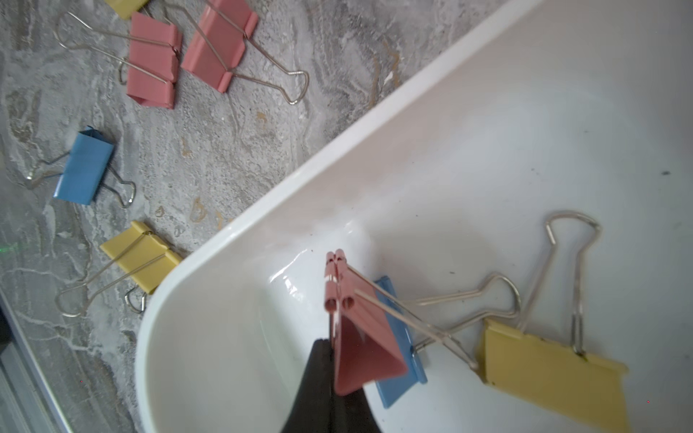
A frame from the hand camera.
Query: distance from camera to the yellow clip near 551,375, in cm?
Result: It's roughly 9.8 centimetres from the lens.
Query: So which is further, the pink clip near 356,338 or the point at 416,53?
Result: Looks like the point at 416,53.
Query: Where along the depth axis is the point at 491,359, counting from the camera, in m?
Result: The depth is 0.106 metres.
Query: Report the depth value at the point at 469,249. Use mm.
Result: 118 millimetres, roughly.
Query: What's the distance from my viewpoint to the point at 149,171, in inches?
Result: The point at 149,171 sits about 6.9 inches away.
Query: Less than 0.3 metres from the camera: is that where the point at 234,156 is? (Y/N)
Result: Y.
